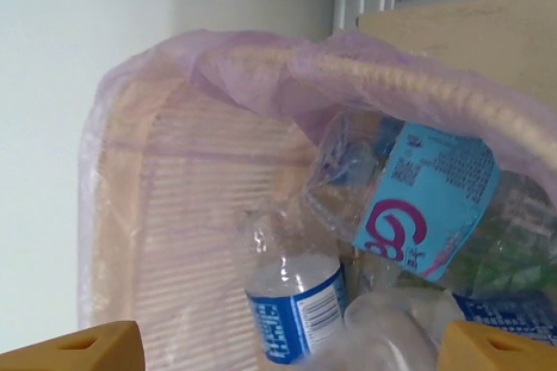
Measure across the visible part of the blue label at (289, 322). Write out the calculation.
Physical size ≈ 5.1 cm
Opposite edges: (259, 331), (345, 306)
Apparent size = √((345 − 259)² + (331 − 306)²) = 90 px
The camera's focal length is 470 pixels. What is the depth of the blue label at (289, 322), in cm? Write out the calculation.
Depth = focal length × physical size ÷ apparent size = 470 × 5.1 ÷ 90 = 26.6 cm
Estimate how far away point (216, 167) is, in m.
0.273
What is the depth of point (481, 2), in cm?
39.6
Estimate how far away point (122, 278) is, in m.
0.265
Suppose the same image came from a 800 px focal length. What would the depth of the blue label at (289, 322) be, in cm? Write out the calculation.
Depth = focal length × physical size ÷ apparent size = 800 × 5.1 ÷ 90 = 45.3 cm
